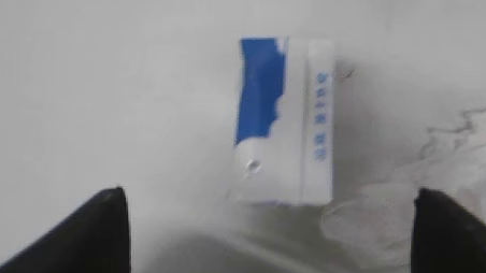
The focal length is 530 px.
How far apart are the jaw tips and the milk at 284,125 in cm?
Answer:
7.1 cm
